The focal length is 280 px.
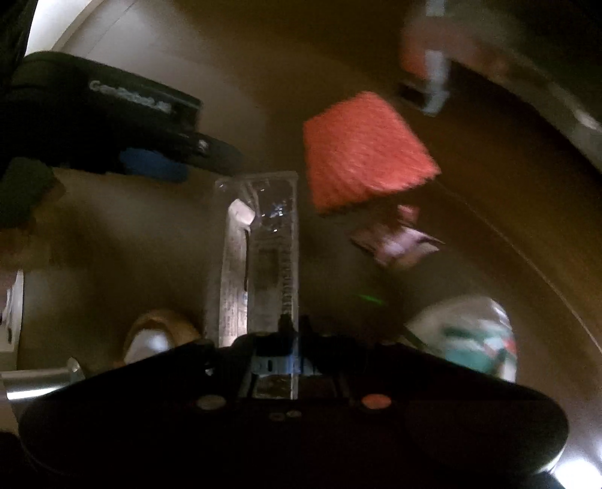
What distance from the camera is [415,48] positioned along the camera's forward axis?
0.529ft

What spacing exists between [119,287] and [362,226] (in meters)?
0.314

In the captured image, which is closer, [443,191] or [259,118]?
[443,191]

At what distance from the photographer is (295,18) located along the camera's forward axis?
0.938ft

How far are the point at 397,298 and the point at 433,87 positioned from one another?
0.628 feet

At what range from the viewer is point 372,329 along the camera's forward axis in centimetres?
21.8

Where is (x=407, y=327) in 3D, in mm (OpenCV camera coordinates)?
(91, 59, 209)

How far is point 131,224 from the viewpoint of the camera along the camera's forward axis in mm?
324

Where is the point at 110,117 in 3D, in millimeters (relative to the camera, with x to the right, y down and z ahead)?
(-76, -57, 88)

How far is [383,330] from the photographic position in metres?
0.215

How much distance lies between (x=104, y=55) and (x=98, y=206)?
541 mm

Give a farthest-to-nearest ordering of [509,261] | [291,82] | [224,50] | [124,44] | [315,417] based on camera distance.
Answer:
[124,44], [224,50], [291,82], [509,261], [315,417]

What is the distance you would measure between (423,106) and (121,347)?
455mm

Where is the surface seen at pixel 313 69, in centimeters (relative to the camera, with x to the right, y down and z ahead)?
(2.1, -20.8, 26.6)

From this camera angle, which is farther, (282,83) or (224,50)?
(224,50)

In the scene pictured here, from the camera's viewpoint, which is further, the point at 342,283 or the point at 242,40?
the point at 242,40

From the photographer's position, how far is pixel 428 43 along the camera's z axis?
0.146 meters

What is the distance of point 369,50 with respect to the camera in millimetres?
248

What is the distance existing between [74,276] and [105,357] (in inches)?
6.09

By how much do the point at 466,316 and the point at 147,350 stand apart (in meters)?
0.278

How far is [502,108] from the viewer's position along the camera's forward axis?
195 mm

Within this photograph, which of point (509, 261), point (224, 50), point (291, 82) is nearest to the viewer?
point (509, 261)

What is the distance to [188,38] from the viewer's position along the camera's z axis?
35.5 centimetres
